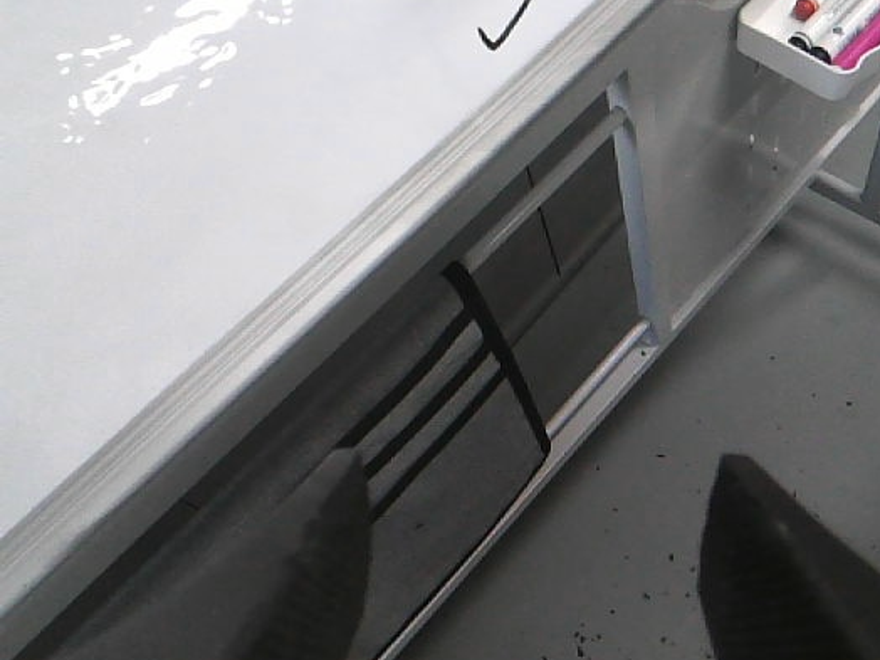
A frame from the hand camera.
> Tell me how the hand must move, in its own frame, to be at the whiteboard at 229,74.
Left by 10.4 cm, up by 3.6 cm, forward by 20.0 cm.
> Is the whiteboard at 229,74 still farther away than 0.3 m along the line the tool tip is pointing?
No.
